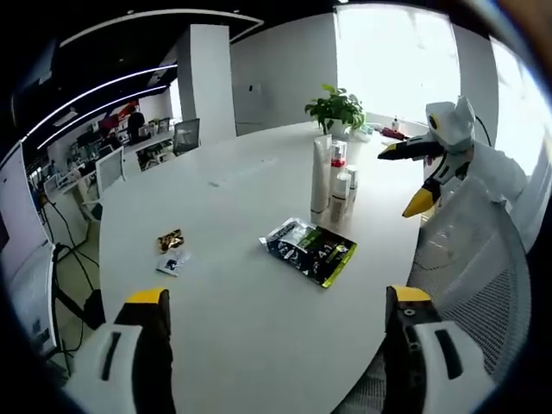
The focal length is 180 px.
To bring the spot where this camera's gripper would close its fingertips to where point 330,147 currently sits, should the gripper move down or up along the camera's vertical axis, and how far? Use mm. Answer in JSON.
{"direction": "up", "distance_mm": 166}

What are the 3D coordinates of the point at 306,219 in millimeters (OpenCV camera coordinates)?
(62, 28, 410)

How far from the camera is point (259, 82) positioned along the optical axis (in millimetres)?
2888

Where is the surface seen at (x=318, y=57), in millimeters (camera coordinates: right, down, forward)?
(604, -2288, 2039)

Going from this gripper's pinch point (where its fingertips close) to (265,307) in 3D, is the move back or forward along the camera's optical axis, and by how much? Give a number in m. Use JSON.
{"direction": "forward", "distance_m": 0.116}

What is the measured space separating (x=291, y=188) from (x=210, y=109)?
9.210ft

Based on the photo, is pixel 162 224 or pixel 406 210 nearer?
pixel 406 210

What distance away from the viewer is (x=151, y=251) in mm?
333

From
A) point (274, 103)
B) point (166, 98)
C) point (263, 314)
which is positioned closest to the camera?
point (263, 314)

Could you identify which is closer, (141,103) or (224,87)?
(224,87)

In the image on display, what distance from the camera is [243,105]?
3.371 metres

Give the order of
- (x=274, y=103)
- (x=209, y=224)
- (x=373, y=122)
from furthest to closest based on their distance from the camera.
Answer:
(x=274, y=103) → (x=373, y=122) → (x=209, y=224)

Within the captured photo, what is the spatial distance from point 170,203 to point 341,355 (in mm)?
582

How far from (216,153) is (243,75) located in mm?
3229

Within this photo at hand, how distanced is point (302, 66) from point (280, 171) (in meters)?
2.704

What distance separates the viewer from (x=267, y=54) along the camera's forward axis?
247.4 cm

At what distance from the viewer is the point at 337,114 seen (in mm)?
971

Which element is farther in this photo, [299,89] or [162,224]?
[299,89]

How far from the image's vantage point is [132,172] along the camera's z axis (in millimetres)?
1648

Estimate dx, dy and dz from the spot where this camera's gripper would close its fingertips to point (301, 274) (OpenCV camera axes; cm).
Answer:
(4.0, 6.2, 16.3)

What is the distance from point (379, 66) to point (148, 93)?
5.725 meters

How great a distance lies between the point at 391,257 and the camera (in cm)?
29.6

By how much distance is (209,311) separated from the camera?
0.231 metres

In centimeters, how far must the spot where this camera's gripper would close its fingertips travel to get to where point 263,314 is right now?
15.1

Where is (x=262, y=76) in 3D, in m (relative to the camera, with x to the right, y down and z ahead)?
(-0.313, -2.458, 2.781)

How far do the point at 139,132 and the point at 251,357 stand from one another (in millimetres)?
4065

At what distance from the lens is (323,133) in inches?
47.79
